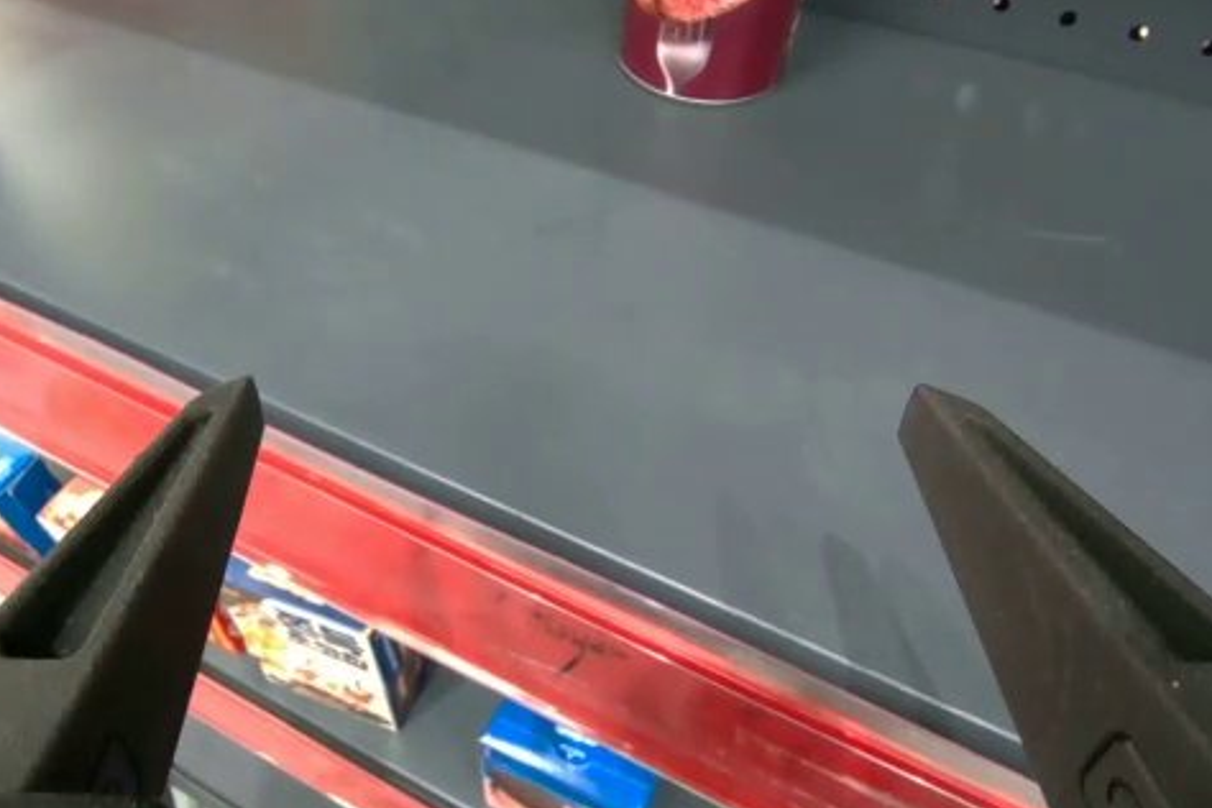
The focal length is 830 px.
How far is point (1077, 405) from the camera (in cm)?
27.2
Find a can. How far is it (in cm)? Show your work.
Location: (712, 24)
Edges: (622, 39), (791, 39)
Apparent size = 791 - 622 = 169 px
Actual size: about 6.9 cm
Depth = focal length * actual size / apparent size = 830 * 6.9 / 169 = 33.9 cm
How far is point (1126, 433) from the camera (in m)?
0.267
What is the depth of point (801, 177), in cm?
33.0
